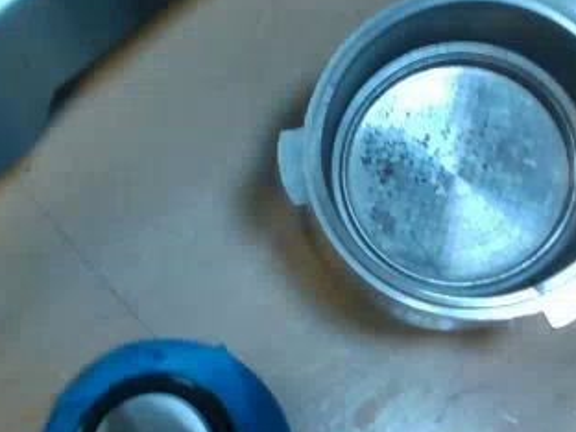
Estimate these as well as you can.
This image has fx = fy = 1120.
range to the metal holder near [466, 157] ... 22.0cm
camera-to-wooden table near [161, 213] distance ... 23.5cm
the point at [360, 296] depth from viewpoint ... 23.4cm
